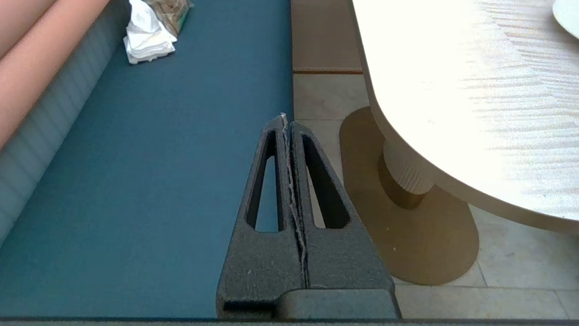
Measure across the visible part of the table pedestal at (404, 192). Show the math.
Physical span: about 73.7 cm
Opposite edges: (360, 109), (451, 281)
Apparent span = sqrt((451 - 360)^2 + (281 - 109)^2) = 195 px
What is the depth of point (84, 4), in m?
0.822
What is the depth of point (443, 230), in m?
1.094
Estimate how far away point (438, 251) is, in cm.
104.9
